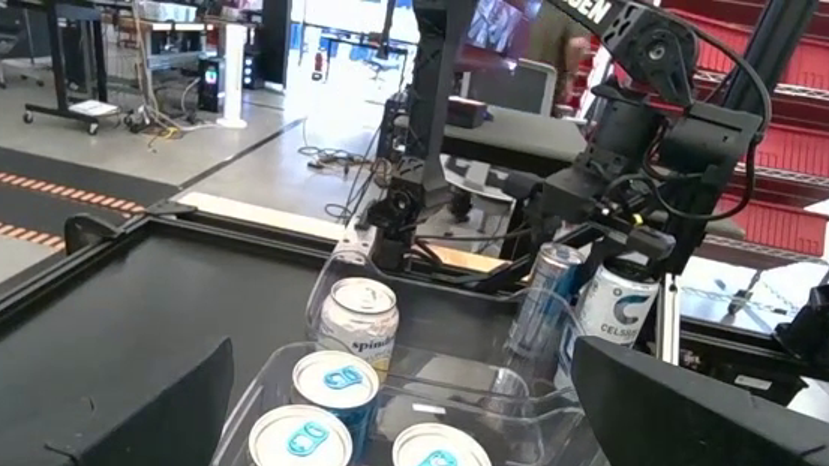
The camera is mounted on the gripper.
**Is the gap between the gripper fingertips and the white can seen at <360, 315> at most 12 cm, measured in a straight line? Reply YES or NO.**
NO

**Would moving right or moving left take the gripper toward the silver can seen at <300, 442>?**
Left

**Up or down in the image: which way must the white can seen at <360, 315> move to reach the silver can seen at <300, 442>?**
Down

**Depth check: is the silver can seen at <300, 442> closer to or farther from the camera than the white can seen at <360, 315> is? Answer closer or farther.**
Closer

